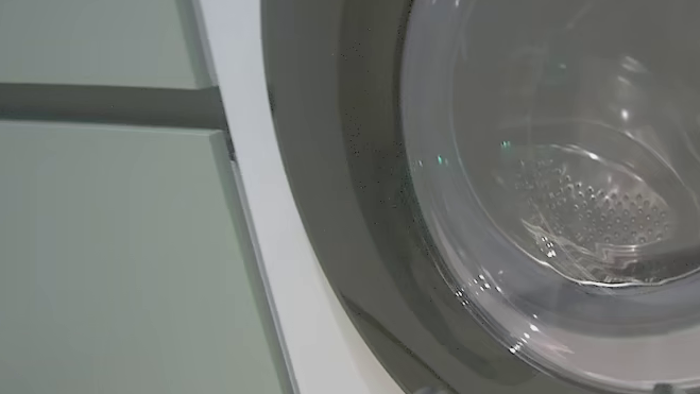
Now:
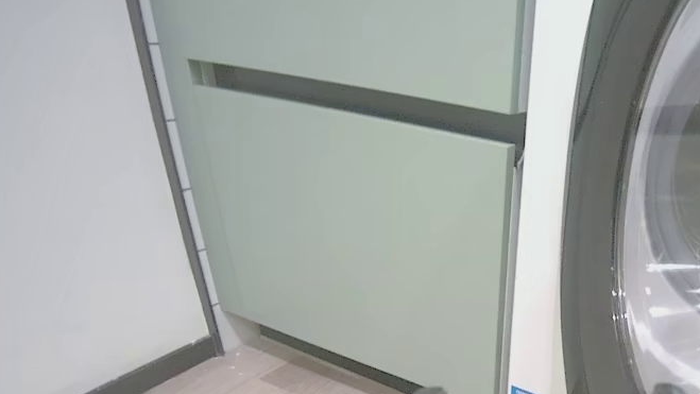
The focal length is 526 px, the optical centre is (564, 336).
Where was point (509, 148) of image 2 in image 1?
[213, 135]
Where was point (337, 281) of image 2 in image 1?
[53, 349]
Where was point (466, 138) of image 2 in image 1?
[155, 131]
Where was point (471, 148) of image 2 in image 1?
[165, 142]
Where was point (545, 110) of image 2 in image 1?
[246, 78]
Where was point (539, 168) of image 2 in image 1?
[262, 158]
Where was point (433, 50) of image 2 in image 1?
[68, 12]
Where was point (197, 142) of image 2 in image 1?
out of view
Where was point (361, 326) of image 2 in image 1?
out of view
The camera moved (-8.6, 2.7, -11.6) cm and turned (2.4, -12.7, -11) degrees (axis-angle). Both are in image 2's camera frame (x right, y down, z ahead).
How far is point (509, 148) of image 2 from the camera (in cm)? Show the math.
In image 1: (213, 135)
Lens distortion: too large to triangulate
Depth by eye ≈ 57.6 cm
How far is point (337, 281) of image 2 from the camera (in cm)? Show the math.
In image 1: (53, 349)
Lens distortion: too large to triangulate
Depth by eye ≈ 79.6 cm
